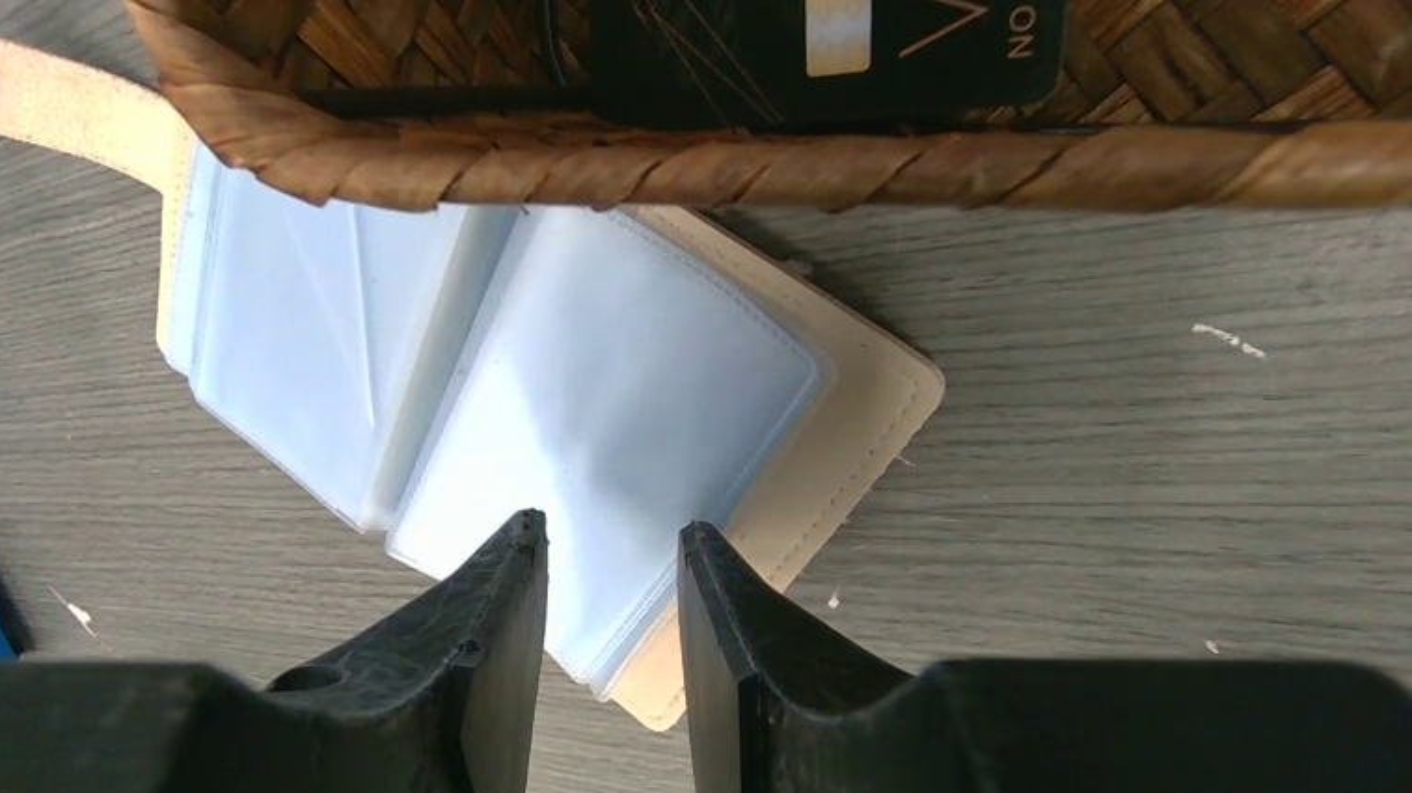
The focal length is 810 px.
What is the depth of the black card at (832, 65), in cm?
11.4
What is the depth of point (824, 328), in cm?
13.1
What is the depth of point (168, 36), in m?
0.070
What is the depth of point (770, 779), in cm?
6.1
